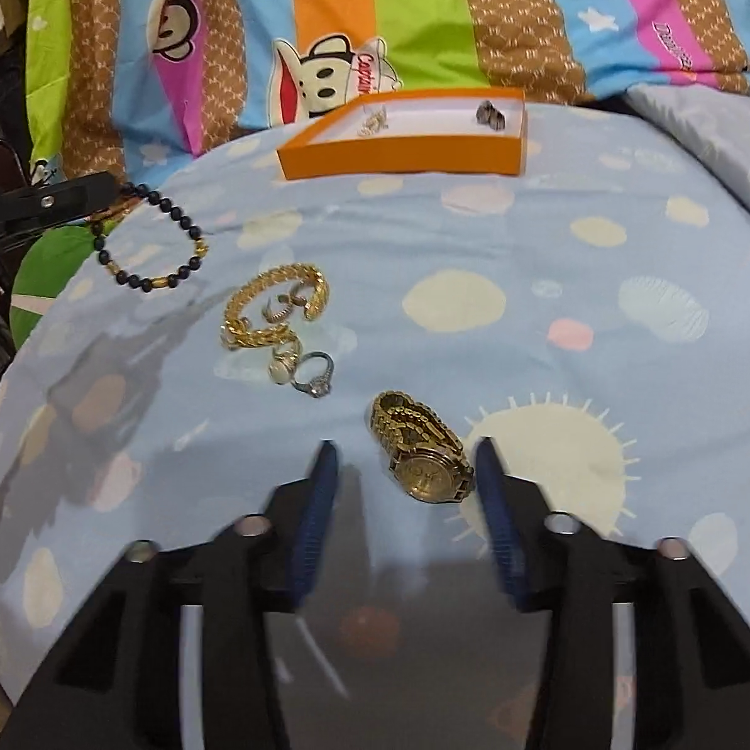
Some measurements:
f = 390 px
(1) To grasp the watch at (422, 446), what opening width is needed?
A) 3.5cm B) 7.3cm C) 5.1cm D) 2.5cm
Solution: D
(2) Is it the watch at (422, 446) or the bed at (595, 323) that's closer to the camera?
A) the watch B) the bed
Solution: A
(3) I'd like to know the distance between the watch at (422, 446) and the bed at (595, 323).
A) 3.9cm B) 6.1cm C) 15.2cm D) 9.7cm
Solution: D
